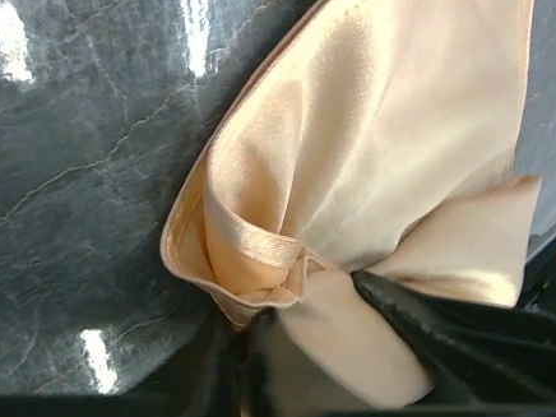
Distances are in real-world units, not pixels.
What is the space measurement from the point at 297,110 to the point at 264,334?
2.30 inches

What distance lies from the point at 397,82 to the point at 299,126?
0.145 ft

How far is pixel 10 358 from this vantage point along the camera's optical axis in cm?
10.5

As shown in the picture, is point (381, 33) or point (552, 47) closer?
point (381, 33)

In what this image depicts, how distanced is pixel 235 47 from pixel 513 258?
0.197 metres

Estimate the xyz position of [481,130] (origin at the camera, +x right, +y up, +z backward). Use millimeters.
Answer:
(85, 32, -217)

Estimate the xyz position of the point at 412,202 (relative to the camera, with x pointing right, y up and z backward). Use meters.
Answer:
(0.053, 0.002, -0.204)

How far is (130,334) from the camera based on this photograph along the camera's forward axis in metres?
0.129

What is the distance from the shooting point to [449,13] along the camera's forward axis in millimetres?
166

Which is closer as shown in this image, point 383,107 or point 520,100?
point 383,107

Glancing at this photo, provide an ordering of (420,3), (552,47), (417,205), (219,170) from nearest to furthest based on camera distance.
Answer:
1. (219,170)
2. (420,3)
3. (417,205)
4. (552,47)

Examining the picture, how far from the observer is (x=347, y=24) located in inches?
5.05

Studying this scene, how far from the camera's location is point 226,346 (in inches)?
4.33

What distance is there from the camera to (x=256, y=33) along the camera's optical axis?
0.115 m

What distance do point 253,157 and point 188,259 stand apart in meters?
0.031

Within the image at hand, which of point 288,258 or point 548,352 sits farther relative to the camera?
point 548,352

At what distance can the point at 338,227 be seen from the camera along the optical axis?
6.89 inches

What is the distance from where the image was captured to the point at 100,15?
3.43 inches

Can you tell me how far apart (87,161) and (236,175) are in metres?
0.040

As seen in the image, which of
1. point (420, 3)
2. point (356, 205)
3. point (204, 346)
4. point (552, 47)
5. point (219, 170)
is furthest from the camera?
point (552, 47)

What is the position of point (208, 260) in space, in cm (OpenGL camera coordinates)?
(-1.8, -1.4, -13.1)

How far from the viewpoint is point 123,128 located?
3.95 inches

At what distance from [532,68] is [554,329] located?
125 mm
